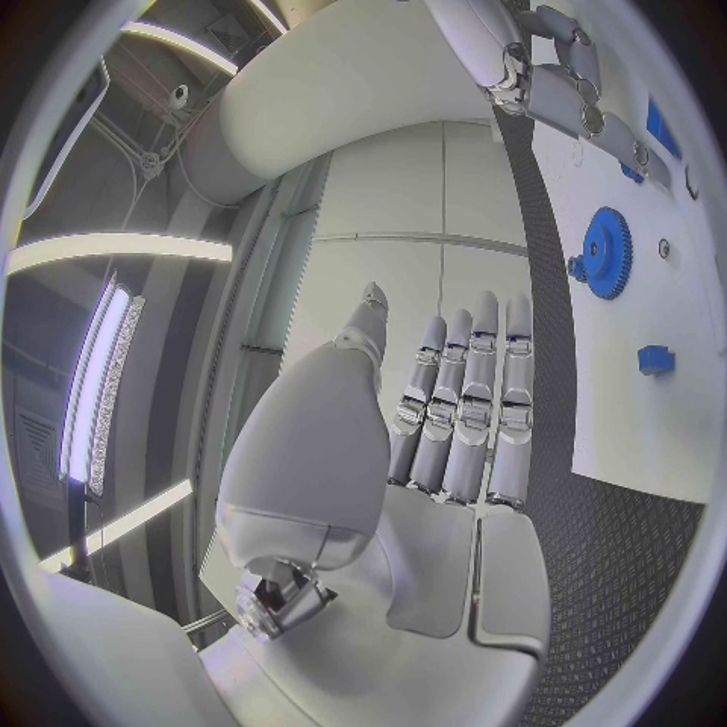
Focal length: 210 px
Operator: Check whether the distance from the camera to point column 429, row 244 is below 40 cm.
Robot: No.
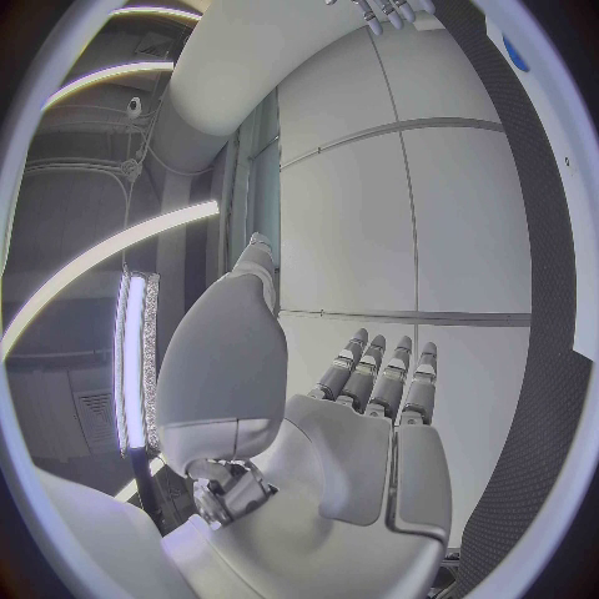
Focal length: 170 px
Operator: Check whether the distance from the camera to point column 262, row 140 is below 85 cm.
Robot: No.
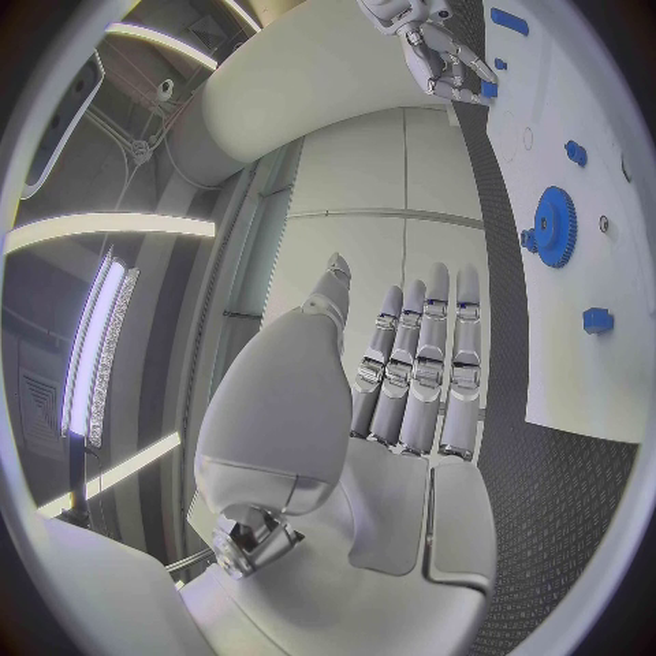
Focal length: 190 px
Operator: Check whether the distance from the camera to point column 258, row 256 is below 64 cm.
Robot: No.
